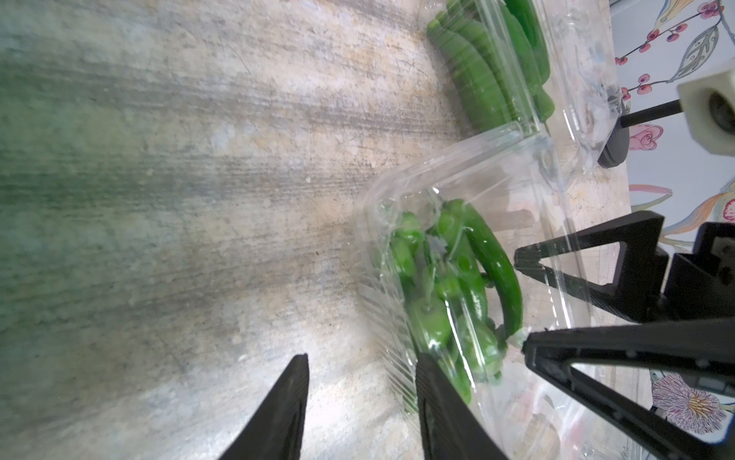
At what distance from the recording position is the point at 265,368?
0.127 m

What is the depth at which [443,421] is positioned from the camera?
6.7 centimetres

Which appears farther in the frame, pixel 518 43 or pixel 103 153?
pixel 518 43

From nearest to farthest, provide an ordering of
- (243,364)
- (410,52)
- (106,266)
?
(106,266) < (243,364) < (410,52)

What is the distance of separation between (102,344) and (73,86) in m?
0.092

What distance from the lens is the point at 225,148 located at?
0.123 metres

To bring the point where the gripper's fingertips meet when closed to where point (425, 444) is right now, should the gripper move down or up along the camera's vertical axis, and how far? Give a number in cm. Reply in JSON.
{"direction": "down", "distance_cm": 1.8}

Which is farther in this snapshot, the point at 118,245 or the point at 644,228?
the point at 644,228

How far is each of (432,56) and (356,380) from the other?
0.221 m

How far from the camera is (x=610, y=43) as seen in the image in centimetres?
42.9

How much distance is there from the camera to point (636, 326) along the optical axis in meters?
0.093

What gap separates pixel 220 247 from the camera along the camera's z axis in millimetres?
120

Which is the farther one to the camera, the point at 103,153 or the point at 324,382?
the point at 324,382

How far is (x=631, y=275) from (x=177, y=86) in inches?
10.19

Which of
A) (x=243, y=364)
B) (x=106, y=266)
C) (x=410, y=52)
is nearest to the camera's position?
(x=106, y=266)

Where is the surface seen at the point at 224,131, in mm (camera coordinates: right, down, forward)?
(-67, -42, 123)

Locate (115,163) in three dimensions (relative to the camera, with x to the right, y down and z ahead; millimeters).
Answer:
(-99, -23, 102)

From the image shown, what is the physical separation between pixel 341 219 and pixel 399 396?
114mm

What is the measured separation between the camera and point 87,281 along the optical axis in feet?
0.317

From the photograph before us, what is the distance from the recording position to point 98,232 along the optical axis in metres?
0.099

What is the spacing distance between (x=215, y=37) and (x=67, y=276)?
0.112 meters

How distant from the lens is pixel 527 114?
0.184 m

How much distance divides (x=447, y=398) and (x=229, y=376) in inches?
3.92

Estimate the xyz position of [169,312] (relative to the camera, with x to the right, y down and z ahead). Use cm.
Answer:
(-8.2, 3.5, 10.9)

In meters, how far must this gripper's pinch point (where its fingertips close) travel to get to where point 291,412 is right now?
0.030

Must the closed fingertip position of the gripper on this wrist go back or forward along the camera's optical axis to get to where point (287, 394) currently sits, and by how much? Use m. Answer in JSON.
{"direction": "back", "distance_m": 0.022}

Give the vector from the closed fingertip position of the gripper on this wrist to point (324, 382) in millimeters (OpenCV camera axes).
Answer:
(-22, 31, 47)
